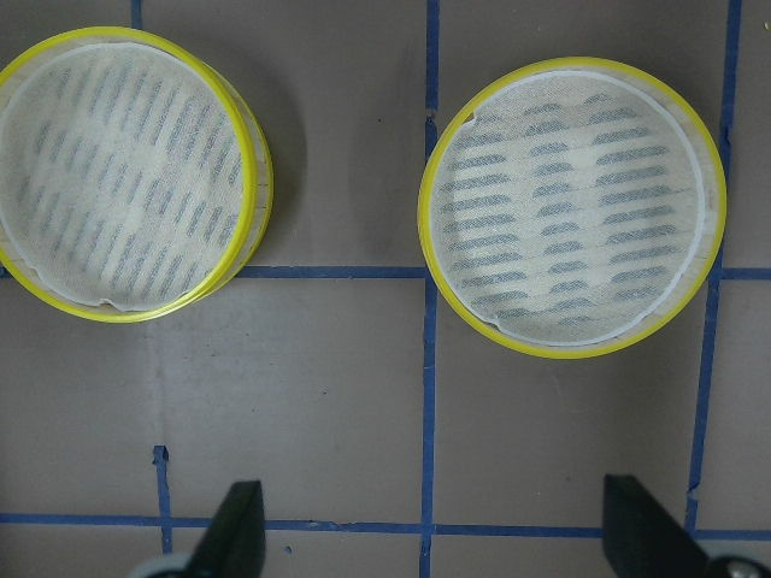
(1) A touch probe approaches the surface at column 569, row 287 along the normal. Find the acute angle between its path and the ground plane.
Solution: 88 degrees
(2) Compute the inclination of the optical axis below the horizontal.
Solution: 81 degrees
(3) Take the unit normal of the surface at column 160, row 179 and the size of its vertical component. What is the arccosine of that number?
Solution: 1 degree
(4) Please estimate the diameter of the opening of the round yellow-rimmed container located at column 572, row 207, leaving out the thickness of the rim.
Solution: 21.2 centimetres
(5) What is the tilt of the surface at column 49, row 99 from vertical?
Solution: 66 degrees
